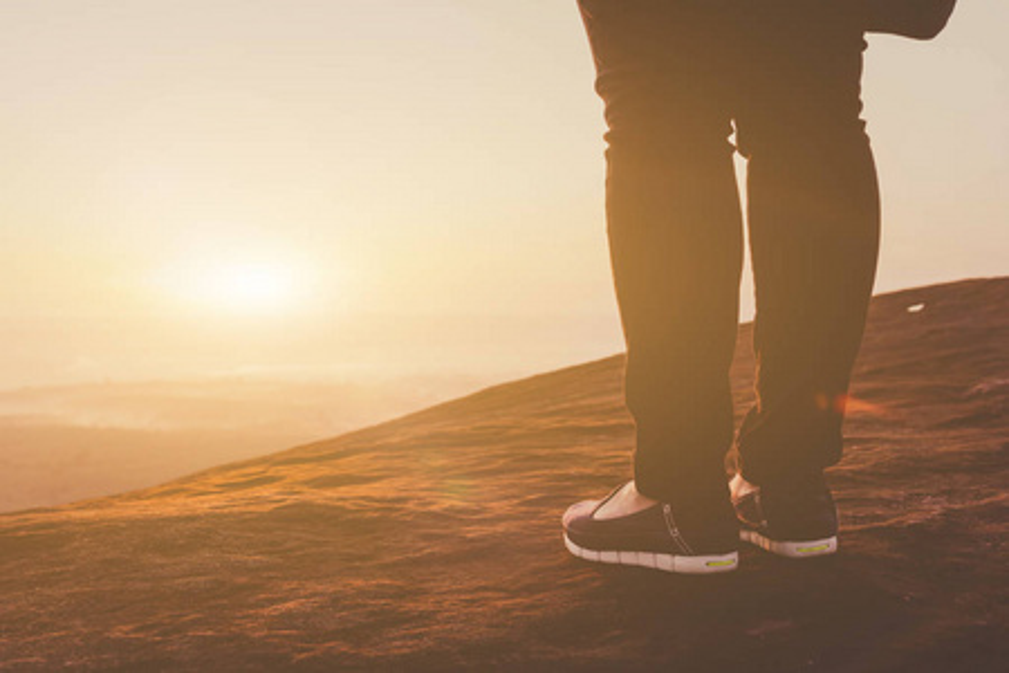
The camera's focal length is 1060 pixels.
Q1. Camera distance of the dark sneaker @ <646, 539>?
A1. ~51.2in.

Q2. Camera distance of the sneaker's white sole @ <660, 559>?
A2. ~50.9in.

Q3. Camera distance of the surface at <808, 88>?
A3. ~51.7in.

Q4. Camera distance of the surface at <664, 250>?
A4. ~49.7in.

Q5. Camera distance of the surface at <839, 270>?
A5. ~52.0in.

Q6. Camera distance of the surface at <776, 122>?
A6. ~52.4in.

